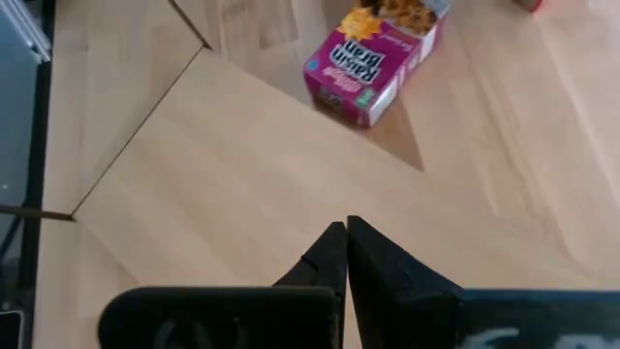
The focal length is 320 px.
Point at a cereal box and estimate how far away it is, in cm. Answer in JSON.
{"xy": [371, 53], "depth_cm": 27.1}
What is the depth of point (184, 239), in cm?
25.7
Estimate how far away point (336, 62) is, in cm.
27.6
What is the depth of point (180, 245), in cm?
25.6
